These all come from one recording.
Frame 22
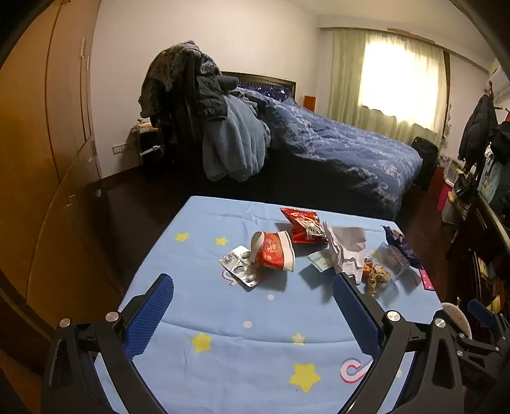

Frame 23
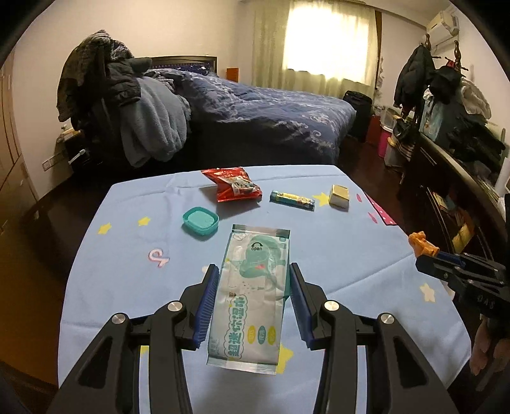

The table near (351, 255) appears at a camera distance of 25cm.
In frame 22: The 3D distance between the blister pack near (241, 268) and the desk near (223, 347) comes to 13cm.
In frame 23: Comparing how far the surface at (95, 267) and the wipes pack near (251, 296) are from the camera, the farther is the surface at (95, 267).
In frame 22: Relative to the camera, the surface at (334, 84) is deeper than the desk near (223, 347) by 245cm.
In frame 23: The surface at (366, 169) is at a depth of 173cm.
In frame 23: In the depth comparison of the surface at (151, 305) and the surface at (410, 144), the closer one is the surface at (151, 305).
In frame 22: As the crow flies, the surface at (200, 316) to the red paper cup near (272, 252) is 15cm.
